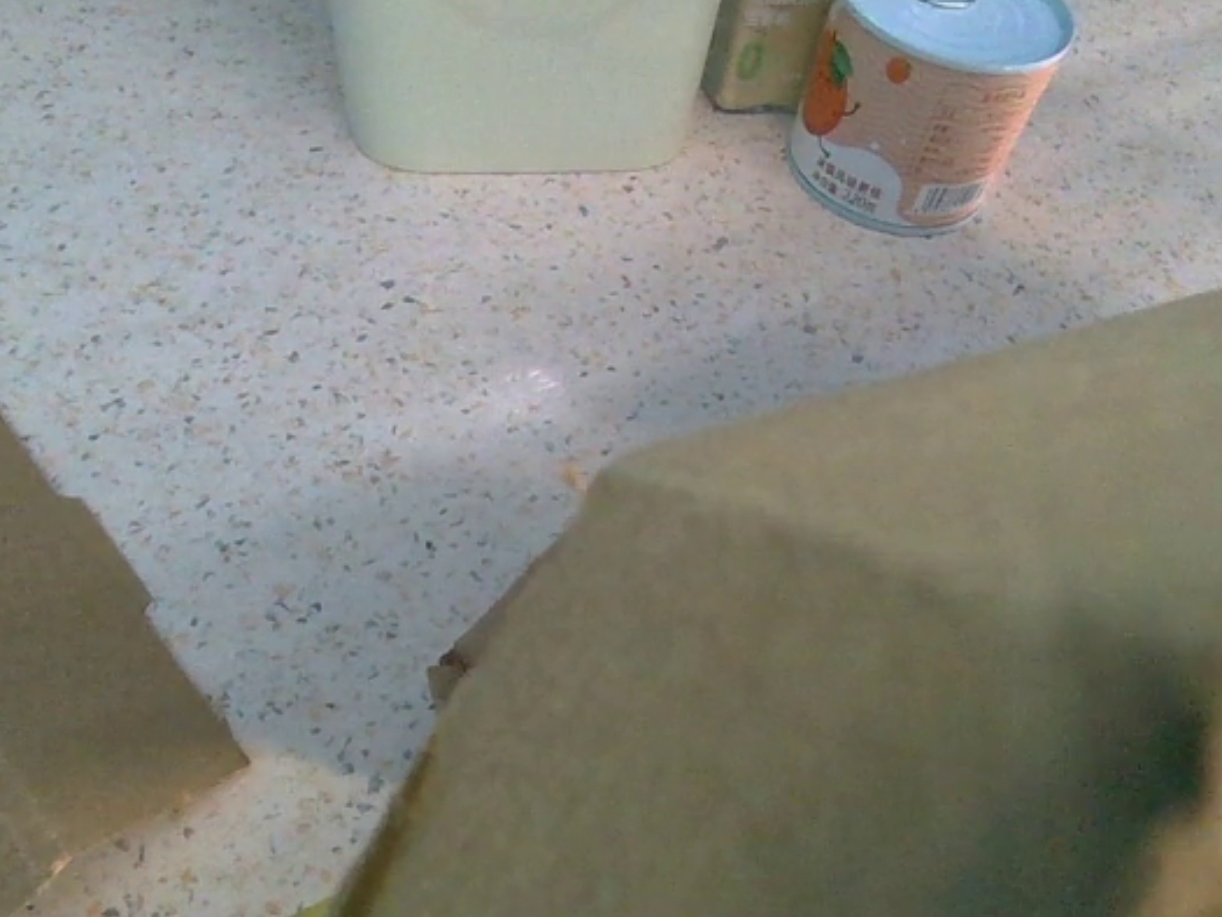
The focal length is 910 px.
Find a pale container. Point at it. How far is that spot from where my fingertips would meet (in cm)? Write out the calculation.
Where the fingertips would meet: at (615, 850), depth ≈ 9.3 cm
Pale container: at (524, 64), depth ≈ 27.3 cm
Ahead = object depth − fingertip depth = 27.3 − 9.3 = 18.0 cm
Right of the fingertips ≈ -2.5 cm
Down from the fingertips ≈ -17.2 cm
Distance = √(ahead² + right² + down²) = √(18.0² + (-2.5)² + (-17.2)²) = 25.0 cm
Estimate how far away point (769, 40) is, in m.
0.315
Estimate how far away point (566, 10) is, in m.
0.261
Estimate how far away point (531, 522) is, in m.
0.232
